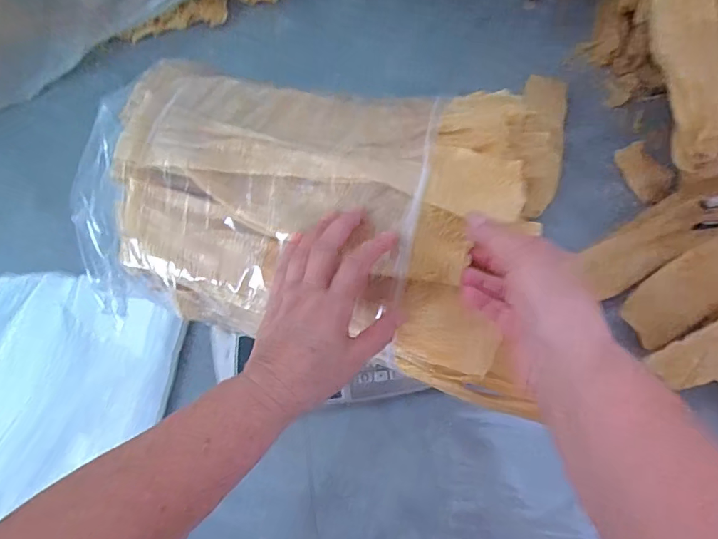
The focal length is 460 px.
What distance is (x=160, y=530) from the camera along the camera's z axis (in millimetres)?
271

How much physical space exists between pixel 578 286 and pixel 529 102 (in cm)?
64.7

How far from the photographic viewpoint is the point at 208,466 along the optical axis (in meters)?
0.290

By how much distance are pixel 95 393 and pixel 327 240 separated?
1.409 ft

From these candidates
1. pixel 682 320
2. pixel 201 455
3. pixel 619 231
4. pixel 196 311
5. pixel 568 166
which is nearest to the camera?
pixel 201 455

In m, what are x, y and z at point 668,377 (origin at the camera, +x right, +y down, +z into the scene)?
(0.383, 0.134, 0.558)

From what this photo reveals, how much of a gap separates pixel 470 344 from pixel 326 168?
190mm

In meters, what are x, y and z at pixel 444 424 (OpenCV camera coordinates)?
(0.112, 0.204, 0.604)

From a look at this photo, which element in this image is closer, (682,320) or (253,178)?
(253,178)

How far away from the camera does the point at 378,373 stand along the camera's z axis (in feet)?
1.979

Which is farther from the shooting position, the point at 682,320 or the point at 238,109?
the point at 682,320

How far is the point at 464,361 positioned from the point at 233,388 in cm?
17.8

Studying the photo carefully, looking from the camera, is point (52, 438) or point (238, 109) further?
point (52, 438)

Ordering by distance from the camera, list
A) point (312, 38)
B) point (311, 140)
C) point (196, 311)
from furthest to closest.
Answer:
1. point (312, 38)
2. point (196, 311)
3. point (311, 140)

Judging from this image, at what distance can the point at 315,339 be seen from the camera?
337 millimetres

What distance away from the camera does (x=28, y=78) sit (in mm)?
994

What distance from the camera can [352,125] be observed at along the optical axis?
0.412m

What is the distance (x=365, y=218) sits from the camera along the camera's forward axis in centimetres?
38.2

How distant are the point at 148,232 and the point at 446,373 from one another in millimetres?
299

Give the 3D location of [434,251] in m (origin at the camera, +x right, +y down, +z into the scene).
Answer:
(0.061, -0.015, 0.369)

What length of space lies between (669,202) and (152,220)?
0.710m

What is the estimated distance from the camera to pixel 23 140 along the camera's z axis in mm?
992

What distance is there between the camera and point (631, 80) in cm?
82.0
